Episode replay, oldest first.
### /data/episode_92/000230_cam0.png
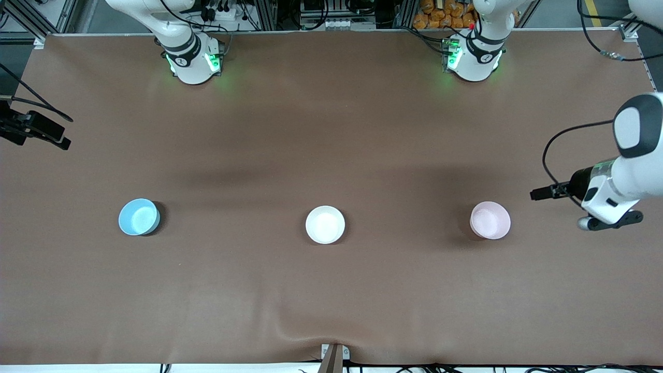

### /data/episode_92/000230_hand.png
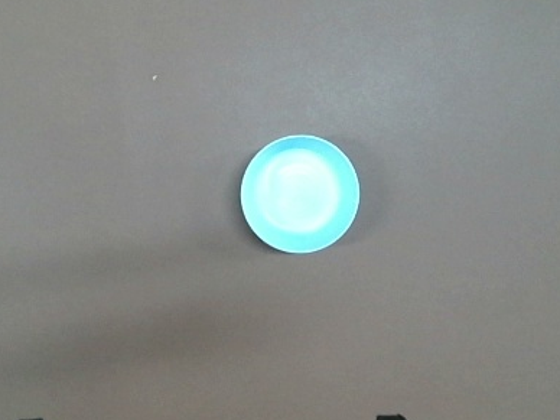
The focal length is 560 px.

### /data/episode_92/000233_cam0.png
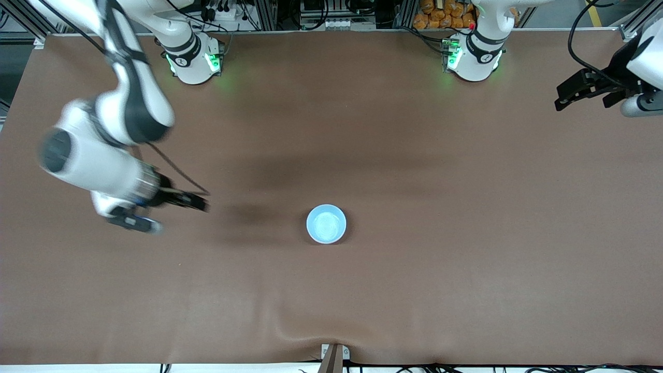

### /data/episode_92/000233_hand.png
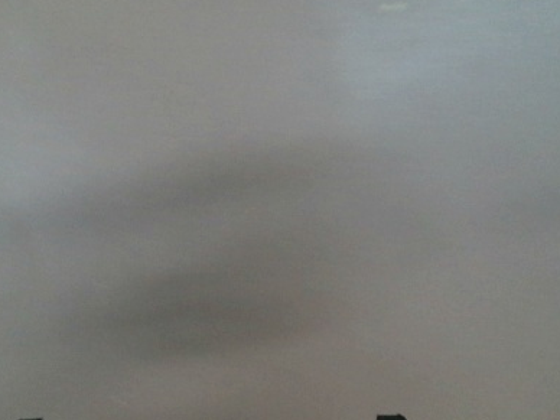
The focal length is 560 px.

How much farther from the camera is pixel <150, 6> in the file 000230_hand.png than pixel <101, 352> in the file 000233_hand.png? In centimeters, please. 16.4cm
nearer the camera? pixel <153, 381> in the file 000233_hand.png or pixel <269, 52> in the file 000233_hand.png pixel <269, 52> in the file 000233_hand.png
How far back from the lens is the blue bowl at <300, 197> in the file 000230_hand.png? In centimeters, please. 59.5cm
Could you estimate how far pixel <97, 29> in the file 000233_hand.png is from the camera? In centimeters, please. 37.1cm
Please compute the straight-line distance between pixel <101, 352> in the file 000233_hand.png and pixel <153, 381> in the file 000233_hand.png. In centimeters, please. 4.6cm
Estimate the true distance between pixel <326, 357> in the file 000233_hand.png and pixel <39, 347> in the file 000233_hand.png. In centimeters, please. 22.3cm
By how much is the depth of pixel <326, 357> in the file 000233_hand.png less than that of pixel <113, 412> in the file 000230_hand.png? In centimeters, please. 22.6cm
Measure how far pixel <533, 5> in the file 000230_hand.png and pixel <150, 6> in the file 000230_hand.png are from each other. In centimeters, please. 39.7cm
